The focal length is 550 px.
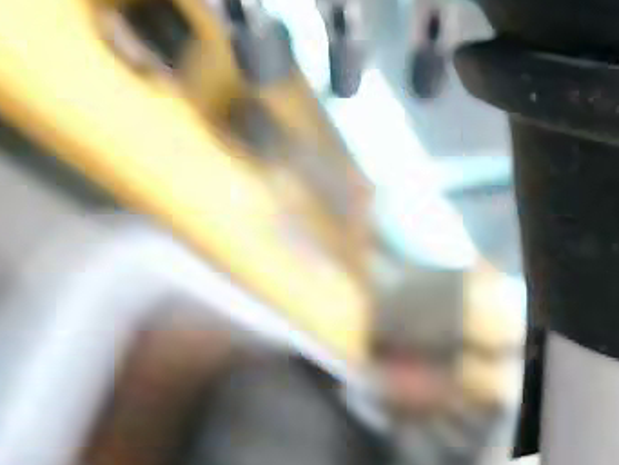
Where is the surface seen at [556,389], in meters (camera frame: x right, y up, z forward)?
(0.041, -0.026, 0.089)

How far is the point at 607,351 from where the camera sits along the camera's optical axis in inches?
3.11

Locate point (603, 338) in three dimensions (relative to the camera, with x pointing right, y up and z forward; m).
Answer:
(0.044, -0.016, 0.078)

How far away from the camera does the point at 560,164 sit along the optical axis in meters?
0.071

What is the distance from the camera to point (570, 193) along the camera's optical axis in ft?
0.236

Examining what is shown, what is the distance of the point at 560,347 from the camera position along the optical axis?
3.36 inches

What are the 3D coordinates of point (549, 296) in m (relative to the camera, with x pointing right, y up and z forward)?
(0.038, -0.010, 0.083)

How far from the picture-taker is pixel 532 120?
6.8 cm

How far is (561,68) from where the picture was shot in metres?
0.063

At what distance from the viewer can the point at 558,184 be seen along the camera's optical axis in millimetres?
73

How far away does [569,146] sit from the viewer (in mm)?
69

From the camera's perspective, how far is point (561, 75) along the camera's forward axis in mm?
63
